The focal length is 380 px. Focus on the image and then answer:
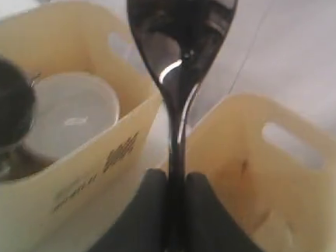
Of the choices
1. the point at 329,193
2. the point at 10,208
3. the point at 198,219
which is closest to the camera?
the point at 198,219

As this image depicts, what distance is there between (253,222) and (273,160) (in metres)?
0.083

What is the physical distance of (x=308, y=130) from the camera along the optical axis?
0.422 meters

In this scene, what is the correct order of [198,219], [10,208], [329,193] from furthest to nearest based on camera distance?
1. [329,193]
2. [10,208]
3. [198,219]

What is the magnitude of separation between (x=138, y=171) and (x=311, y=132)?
22.4cm

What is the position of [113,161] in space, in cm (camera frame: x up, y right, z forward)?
(-3.9, -6.0, 43.3)

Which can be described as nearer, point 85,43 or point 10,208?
point 10,208

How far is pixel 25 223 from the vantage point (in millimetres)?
361

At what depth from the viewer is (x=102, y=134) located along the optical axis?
355mm

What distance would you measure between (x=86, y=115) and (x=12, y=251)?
178 millimetres

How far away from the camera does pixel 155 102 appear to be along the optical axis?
42.4 cm

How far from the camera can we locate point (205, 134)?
43.0 centimetres

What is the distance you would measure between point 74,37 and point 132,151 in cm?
18.4

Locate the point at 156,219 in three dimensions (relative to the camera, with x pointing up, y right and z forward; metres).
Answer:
(-0.019, -0.002, 0.082)

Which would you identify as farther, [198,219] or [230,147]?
[230,147]

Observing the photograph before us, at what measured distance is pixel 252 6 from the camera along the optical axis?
0.491 meters

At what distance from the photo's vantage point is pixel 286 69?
50.3 cm

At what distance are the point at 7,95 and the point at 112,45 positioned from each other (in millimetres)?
160

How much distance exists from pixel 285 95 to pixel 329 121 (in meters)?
0.065

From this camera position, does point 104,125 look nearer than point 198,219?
No

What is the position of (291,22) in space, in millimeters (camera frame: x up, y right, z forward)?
(128, 154, 467)

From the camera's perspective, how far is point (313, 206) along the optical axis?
1.540 feet

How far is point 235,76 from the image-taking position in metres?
0.567
